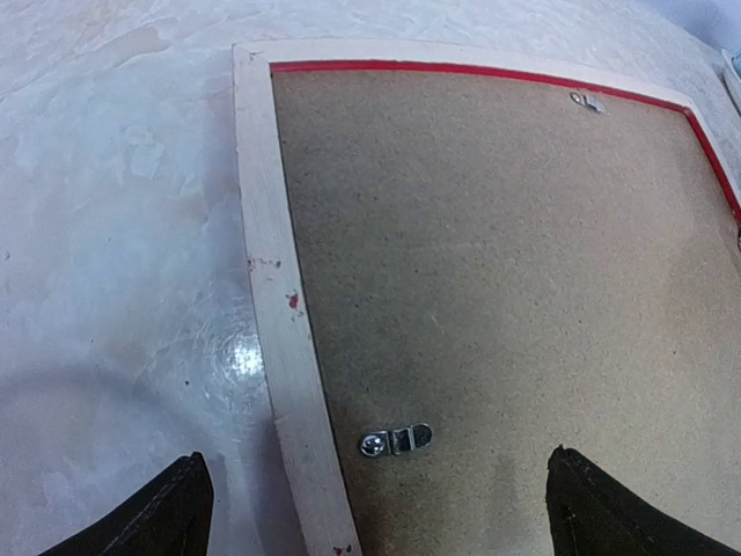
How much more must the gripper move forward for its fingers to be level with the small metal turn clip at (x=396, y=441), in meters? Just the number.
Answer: 0.027
